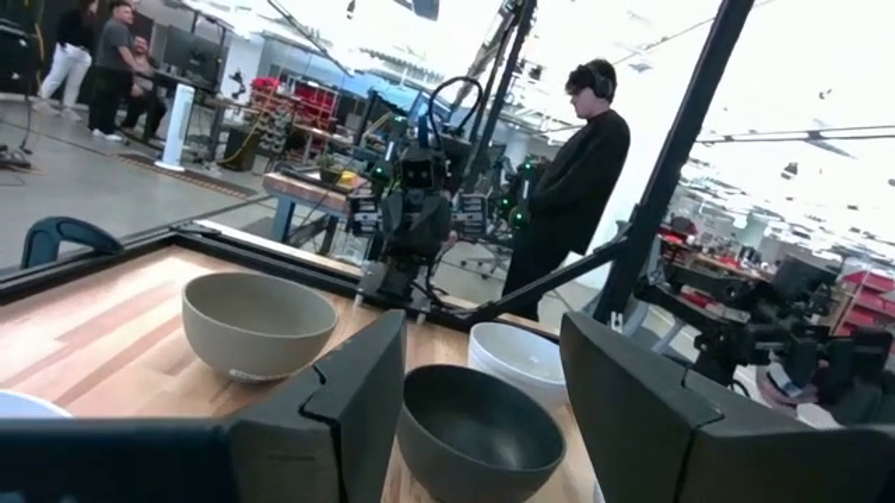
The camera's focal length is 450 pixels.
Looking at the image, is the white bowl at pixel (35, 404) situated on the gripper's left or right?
left
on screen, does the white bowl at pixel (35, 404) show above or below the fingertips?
below
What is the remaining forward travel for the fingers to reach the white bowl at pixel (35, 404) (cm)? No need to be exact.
11
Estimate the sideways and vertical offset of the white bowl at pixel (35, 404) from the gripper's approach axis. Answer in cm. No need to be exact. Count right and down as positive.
(-24, 11)
